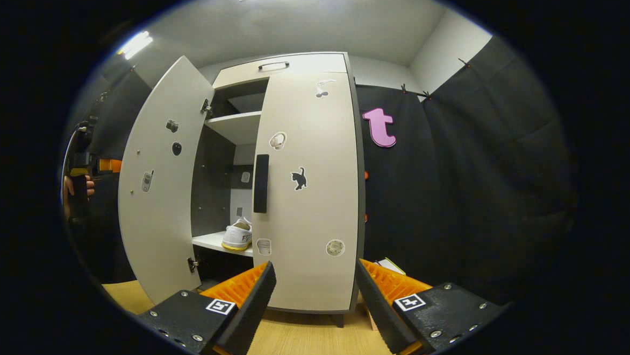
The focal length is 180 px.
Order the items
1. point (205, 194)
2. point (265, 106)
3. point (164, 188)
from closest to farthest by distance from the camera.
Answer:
point (164, 188)
point (265, 106)
point (205, 194)

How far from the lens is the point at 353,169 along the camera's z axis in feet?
1.299

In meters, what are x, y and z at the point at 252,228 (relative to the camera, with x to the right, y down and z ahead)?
(-0.154, 0.141, 0.386)

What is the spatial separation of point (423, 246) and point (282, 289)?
78.2cm

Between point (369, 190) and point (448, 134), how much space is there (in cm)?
60.7

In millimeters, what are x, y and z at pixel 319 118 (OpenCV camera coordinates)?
(12, -174, 425)

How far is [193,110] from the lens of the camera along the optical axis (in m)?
0.408

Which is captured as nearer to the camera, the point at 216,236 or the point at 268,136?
the point at 268,136

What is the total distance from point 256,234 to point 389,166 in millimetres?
738

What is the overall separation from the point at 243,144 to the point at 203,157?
27.8cm

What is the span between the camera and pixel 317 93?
443 mm

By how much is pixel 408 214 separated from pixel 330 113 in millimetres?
702

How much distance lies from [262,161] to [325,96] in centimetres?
27.5

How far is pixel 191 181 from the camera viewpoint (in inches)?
17.69

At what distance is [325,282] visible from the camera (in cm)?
35.6

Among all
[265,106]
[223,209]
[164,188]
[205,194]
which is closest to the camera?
[164,188]

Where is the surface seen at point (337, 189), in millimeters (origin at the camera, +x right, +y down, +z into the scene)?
(53, 31, 391)

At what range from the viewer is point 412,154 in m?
0.838

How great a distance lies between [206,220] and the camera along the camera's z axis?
0.539 m

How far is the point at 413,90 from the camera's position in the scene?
37.64 inches

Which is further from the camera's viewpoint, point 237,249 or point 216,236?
point 216,236

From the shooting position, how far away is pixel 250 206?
0.752 metres
